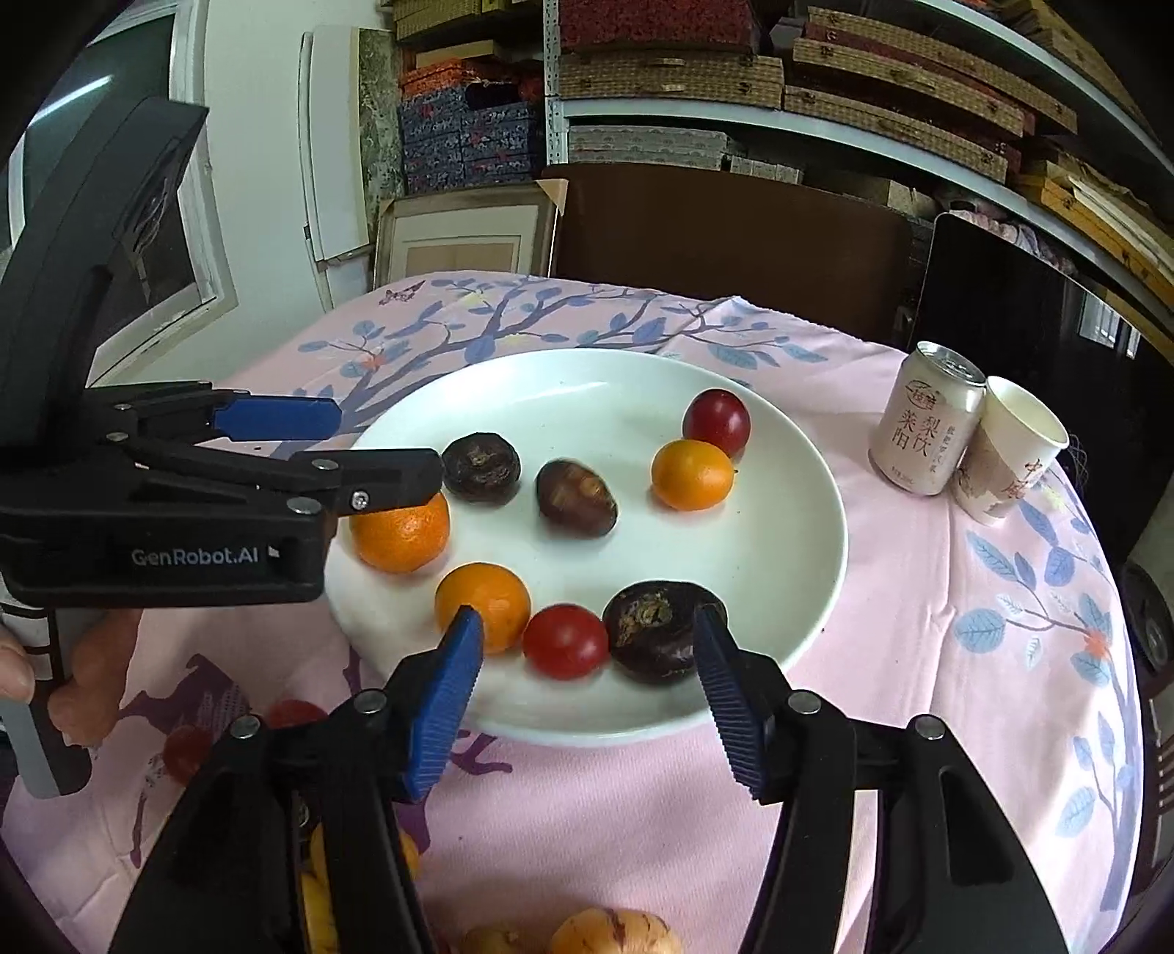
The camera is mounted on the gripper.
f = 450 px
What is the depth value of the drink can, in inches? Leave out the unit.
8.5
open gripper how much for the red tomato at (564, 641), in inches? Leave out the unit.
1.2
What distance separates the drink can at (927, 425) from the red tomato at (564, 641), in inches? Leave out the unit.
9.5
